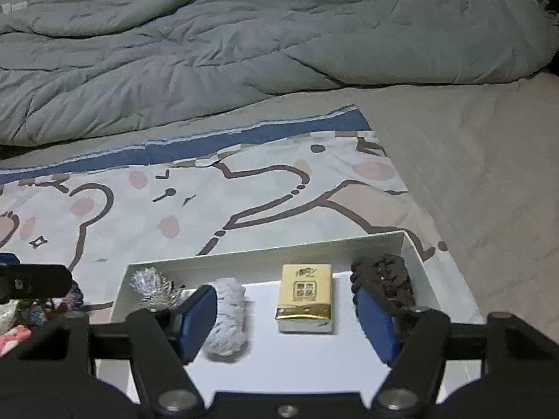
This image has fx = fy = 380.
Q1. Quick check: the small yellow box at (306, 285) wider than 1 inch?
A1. yep

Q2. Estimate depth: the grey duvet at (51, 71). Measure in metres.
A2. 0.745 metres

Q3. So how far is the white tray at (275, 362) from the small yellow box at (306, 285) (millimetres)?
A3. 86 millimetres

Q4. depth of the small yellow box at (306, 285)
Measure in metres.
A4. 0.381 metres

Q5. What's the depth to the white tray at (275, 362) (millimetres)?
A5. 342 millimetres

